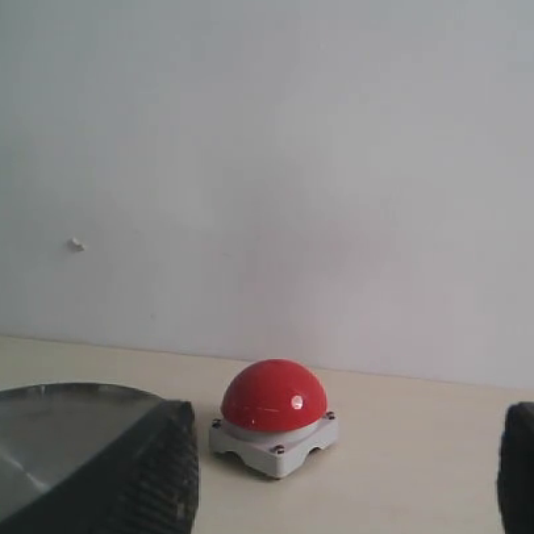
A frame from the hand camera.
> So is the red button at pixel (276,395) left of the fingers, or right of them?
Left
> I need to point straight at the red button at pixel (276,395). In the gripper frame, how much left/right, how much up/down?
Left 2.1 inches; down 8.1 inches
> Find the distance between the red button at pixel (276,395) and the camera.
20.7 inches
